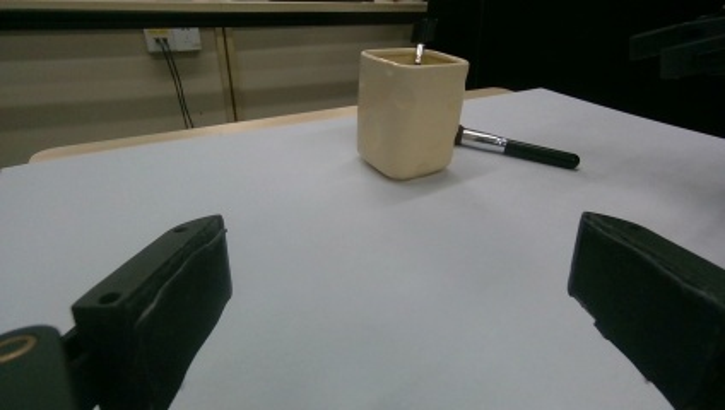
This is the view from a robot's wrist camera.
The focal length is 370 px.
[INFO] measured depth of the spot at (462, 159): 0.414 metres
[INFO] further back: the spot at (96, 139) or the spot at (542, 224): the spot at (96, 139)
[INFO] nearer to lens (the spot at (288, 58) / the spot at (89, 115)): the spot at (89, 115)
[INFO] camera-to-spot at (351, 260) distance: 0.260 metres
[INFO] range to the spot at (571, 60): 1.129 metres
